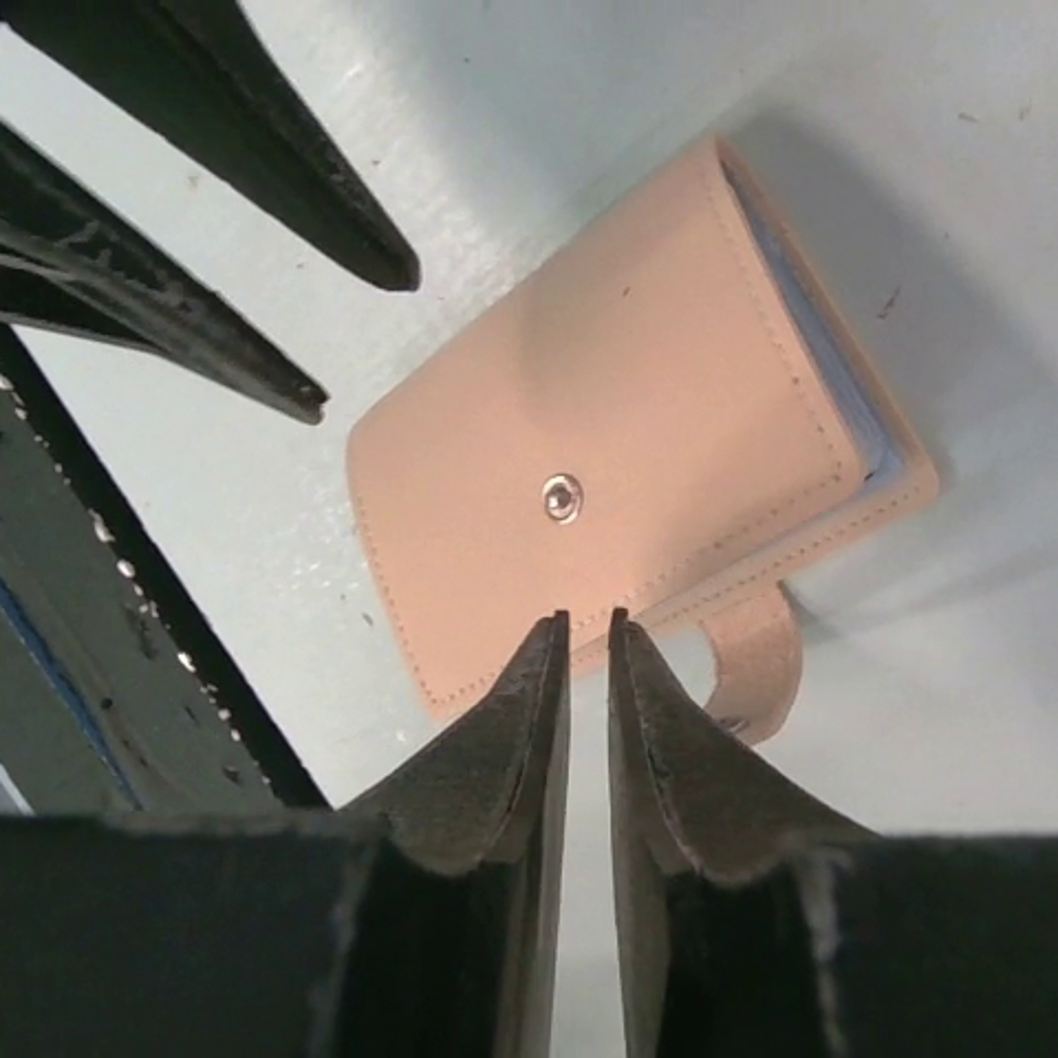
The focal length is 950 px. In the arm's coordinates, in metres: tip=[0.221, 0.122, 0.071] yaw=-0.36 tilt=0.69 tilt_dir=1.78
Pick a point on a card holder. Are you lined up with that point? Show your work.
Card holder: at (649, 439)
Where the gripper would land if lowered vertically: (629, 596)
Offset right in the picture ≈ 0.001 m
Offset up in the picture ≈ 0.026 m
Picture right, in the arm's axes = (cos(yaw), sin(yaw)) = (cos(-0.36), sin(-0.36)) = (0.936, -0.352)
Picture up, in the arm's axes = (-sin(yaw), cos(yaw)) = (0.352, 0.936)
Move = offset right · picture right + offset up · picture up = 0.001 · (0.936, -0.352) + 0.026 · (0.352, 0.936) = (0.010, 0.024) m
Goal = tip + move = (0.221, 0.122) + (0.010, 0.024) = (0.231, 0.146) m
Distance to move = √(0.010² + 0.024²) = 0.026 m
Lined up (within 0.02 m)? 0.026 ≥ 0.02, so no
